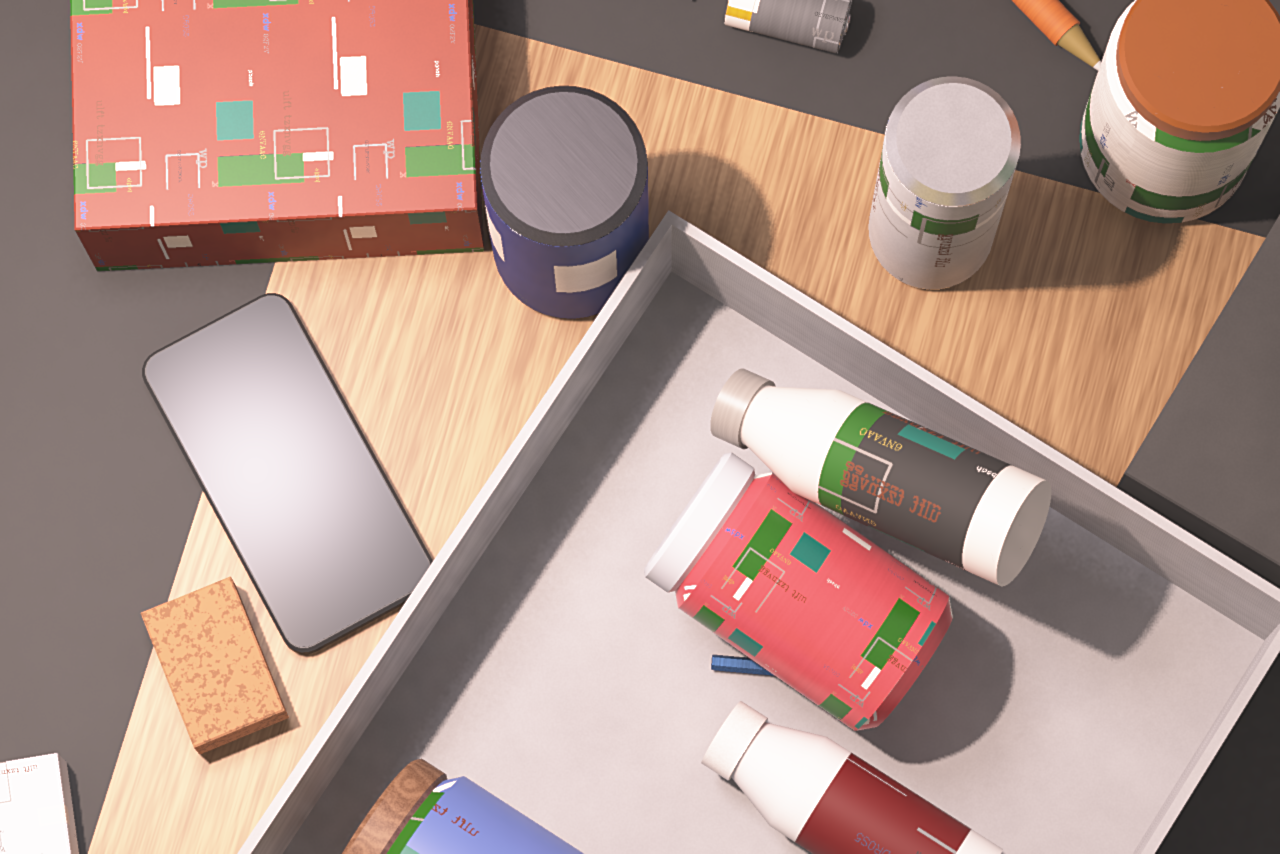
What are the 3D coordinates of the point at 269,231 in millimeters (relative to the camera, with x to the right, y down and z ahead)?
(-153, -80, 1588)

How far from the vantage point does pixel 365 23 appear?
5.216 feet

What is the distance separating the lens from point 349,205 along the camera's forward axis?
1.572 meters

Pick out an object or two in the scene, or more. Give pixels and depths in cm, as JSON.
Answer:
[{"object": "can", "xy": [565, 198], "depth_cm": 151.4}, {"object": "jar", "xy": [801, 593], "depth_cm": 152.2}]

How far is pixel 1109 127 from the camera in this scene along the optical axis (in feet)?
5.132

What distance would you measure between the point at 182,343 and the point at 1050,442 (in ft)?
1.202

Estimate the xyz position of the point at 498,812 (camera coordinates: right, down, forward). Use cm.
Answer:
(-5.6, 15.1, 151.6)

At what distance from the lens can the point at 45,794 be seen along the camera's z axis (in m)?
1.558

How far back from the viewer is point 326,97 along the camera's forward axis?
5.193 feet

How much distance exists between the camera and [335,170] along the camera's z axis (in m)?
1.576

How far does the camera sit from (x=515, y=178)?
151.6 centimetres

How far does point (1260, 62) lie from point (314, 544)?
433 mm

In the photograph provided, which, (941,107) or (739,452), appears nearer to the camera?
(941,107)

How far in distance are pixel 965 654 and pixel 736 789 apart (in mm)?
110

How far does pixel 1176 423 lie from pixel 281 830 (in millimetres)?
394

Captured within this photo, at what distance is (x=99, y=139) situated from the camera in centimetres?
157.9
